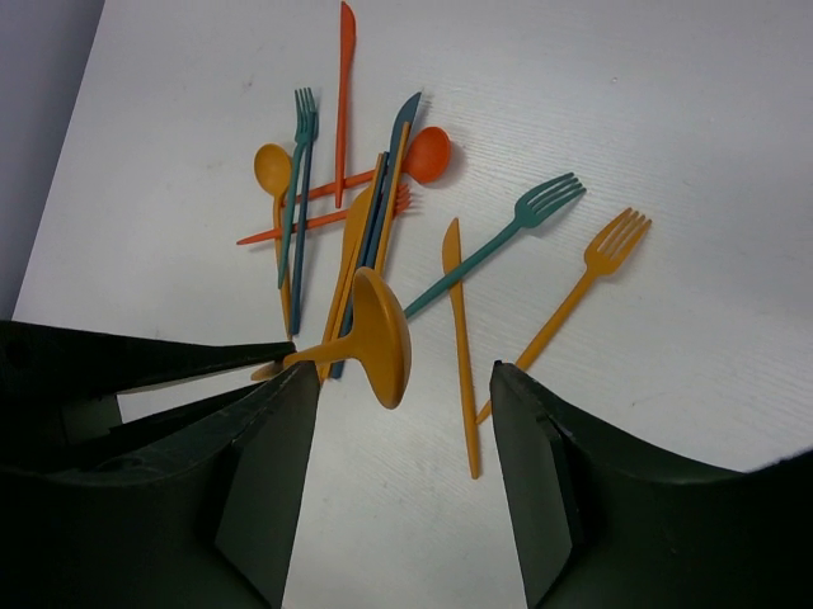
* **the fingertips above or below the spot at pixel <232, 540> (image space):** above
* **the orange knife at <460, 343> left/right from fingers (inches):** right: 1.6
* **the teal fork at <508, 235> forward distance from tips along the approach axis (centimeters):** 18.3
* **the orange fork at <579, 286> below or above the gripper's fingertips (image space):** above
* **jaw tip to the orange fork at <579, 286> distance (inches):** 8.4
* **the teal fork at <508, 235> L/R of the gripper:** right
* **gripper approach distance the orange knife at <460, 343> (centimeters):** 13.5
